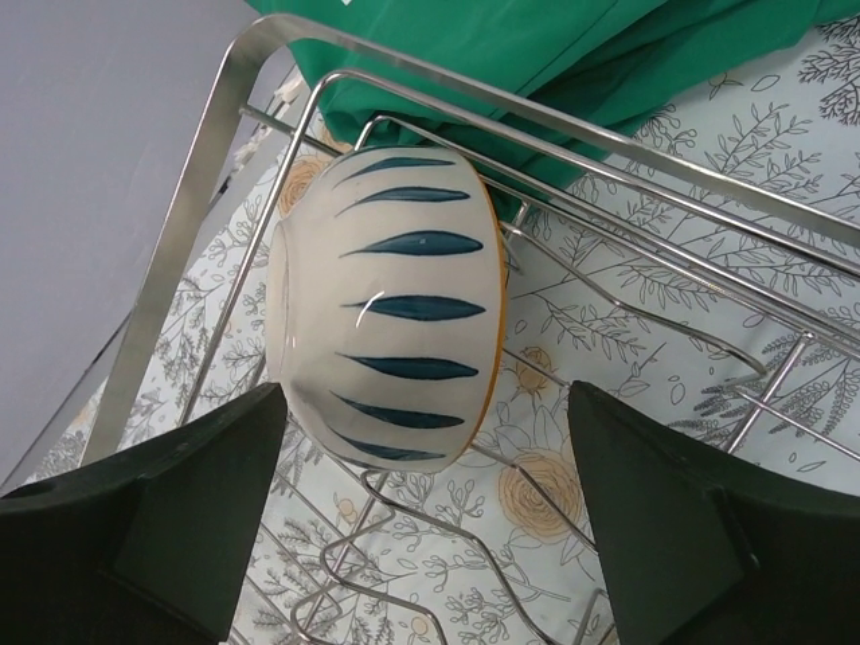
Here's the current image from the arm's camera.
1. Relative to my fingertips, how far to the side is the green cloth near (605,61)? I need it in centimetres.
right: 6.6 cm
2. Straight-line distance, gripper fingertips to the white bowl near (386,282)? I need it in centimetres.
about 3.6 cm
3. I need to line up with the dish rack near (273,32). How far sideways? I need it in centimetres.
left: 4.7 cm
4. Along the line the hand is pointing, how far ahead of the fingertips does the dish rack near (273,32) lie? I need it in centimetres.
about 9.0 cm
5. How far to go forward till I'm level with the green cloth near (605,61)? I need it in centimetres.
about 12.2 cm
